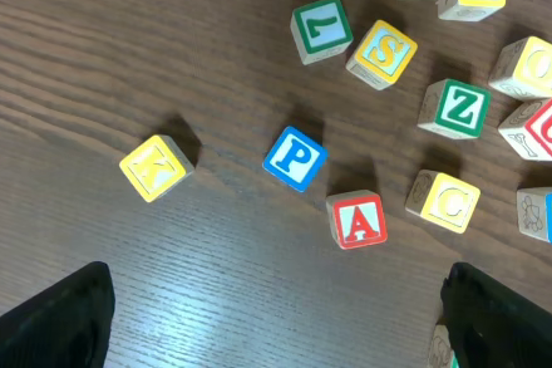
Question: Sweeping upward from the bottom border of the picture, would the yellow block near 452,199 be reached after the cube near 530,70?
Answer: no

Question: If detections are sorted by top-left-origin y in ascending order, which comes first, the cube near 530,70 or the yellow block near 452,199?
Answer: the cube

